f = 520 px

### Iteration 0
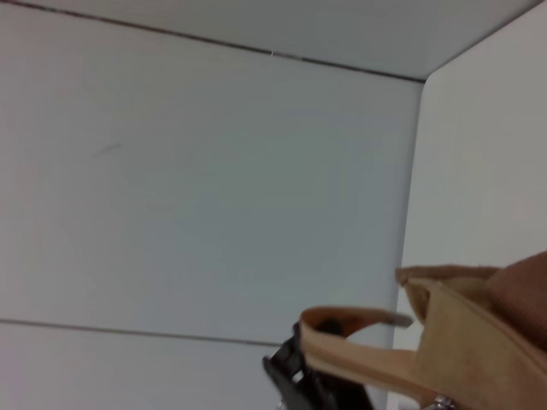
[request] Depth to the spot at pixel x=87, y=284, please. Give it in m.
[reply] Approx. 0.670 m
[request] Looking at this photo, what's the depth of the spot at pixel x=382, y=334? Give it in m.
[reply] Approx. 0.749 m
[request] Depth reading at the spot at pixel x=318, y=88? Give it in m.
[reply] Approx. 0.742 m

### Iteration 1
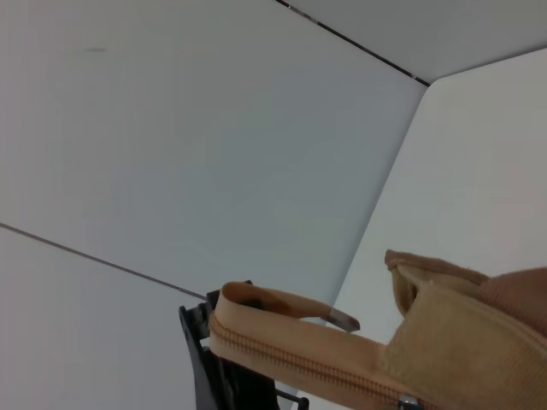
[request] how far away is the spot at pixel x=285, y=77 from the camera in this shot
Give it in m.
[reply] Approx. 0.698 m
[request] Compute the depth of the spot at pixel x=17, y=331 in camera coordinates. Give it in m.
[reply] Approx. 0.629 m

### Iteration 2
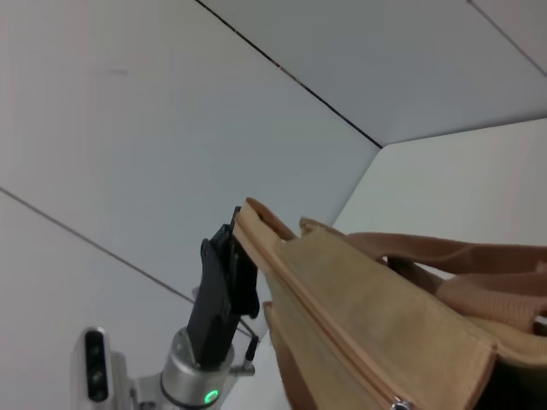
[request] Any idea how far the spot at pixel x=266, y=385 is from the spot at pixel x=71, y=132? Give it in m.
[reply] Approx. 0.462 m

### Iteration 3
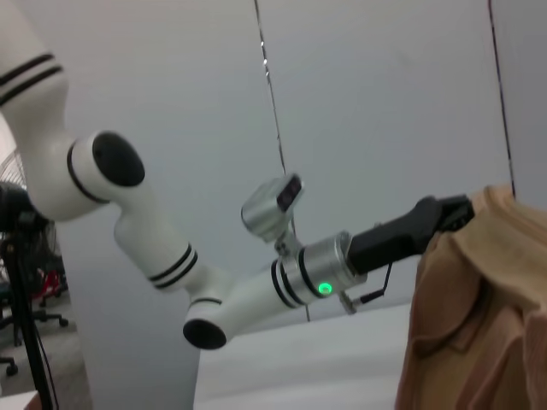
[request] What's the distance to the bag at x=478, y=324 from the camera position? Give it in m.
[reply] Approx. 0.358 m
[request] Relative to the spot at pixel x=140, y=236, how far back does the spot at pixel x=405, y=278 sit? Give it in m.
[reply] Approx. 0.367 m
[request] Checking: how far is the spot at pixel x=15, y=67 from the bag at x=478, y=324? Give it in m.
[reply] Approx. 0.433 m
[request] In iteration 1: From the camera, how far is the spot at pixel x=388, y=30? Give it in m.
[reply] Approx. 0.654 m
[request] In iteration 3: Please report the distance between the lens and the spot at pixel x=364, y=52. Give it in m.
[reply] Approx. 0.881 m
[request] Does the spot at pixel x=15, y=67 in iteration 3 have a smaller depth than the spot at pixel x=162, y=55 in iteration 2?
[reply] Yep
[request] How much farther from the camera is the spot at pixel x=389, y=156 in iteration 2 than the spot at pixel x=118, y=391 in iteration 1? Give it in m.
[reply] 0.194 m
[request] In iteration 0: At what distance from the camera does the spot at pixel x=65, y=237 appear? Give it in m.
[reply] Approx. 0.667 m
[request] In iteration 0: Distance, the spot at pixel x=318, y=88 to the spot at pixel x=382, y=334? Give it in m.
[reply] Approx. 0.366 m
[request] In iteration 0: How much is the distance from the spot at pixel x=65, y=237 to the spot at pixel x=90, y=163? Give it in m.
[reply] Approx. 0.101 m
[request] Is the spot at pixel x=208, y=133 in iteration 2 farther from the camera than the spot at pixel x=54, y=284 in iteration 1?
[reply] Yep
